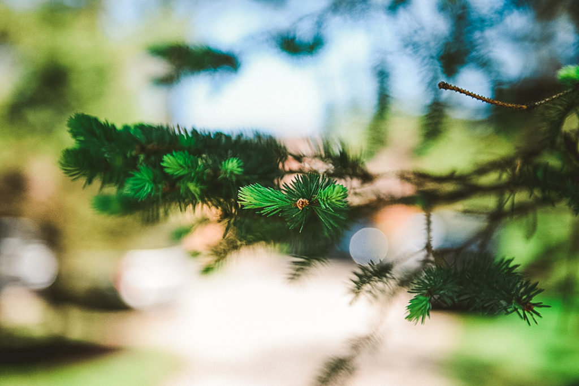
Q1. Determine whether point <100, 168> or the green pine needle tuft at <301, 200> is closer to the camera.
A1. green pine needle tuft at <301, 200>

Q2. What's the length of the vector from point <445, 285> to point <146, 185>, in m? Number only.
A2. 0.229

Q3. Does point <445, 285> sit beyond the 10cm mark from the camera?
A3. yes

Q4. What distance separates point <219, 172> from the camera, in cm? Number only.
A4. 32.6

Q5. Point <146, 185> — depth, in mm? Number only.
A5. 295

